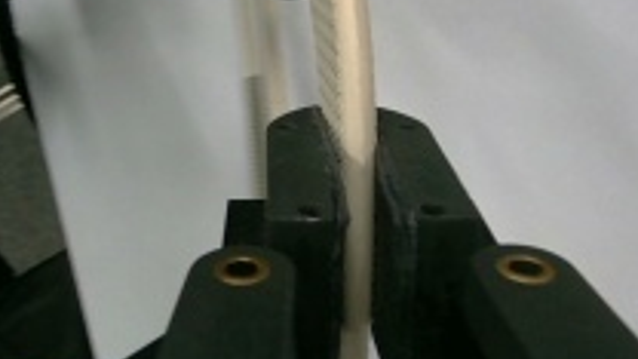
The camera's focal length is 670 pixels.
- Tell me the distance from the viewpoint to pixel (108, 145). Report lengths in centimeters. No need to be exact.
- 28 centimeters.
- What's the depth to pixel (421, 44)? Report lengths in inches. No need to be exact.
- 10 inches.
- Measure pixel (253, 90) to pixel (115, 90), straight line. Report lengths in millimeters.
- 71 millimeters.
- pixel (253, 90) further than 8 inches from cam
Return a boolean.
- True
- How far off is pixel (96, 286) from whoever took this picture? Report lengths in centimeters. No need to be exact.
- 24 centimeters.
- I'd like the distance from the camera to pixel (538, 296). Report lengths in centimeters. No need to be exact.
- 7 centimeters.
